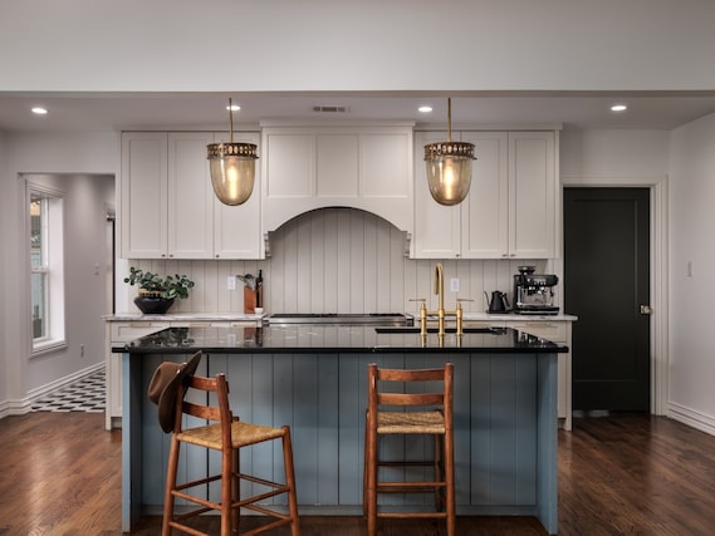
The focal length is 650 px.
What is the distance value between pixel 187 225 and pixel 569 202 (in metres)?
3.35

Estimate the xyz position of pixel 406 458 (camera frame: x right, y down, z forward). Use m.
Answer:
(0.25, 0.99, 3.38)

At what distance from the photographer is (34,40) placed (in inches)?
127

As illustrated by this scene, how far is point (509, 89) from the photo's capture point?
3.32 m

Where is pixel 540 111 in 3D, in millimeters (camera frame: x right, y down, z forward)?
(1410, -1208, 5051)

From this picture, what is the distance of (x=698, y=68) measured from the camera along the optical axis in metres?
3.32

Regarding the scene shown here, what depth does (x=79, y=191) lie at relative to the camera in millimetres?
7251

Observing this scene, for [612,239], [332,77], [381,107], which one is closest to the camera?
[332,77]

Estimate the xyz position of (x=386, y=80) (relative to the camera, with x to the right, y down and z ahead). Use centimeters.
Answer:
(14, -94, 328)

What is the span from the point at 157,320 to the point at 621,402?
4061 mm

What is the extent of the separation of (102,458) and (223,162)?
7.65 ft

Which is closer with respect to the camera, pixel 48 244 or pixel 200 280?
pixel 200 280

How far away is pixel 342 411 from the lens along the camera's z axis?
3.37 meters

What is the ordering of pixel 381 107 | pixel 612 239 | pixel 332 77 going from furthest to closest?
pixel 612 239
pixel 381 107
pixel 332 77

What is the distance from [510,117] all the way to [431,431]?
3219 millimetres

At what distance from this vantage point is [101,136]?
5.72 meters

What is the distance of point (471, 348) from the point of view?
304 cm

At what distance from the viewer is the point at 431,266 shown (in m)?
5.84

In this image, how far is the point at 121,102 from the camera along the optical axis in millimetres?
4659

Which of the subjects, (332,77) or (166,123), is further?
(166,123)

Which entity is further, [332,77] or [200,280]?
[200,280]

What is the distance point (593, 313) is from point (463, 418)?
9.65 ft

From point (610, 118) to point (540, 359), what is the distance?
112 inches
